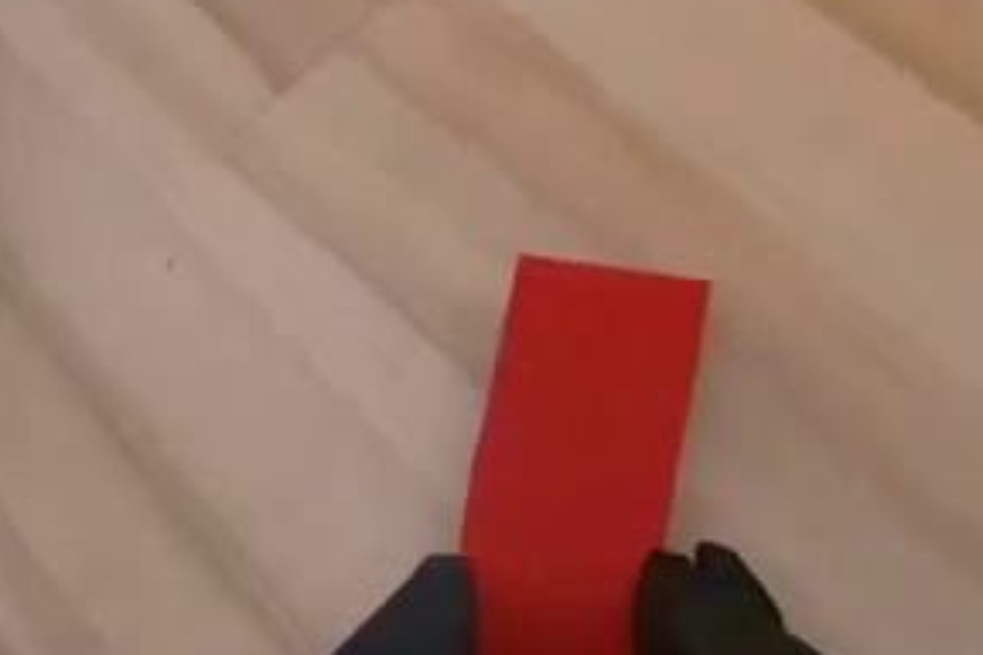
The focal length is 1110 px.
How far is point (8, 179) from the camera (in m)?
0.133
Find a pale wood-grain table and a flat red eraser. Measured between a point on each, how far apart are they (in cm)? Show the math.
Pale wood-grain table: pixel (63, 404), depth ≈ 12.4 cm
Flat red eraser: pixel (578, 510), depth ≈ 10.8 cm
Offset in the image plane ≈ 5.7 cm
Depth offset = 12.4 - 10.8 = 1.6 cm
Distance = sqrt(offset in the image plane^2 + depth offset^2) = sqrt(5.7^2 + 1.6^2) = 5.9 cm
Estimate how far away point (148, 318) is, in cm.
12.5
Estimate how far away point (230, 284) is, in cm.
12.5
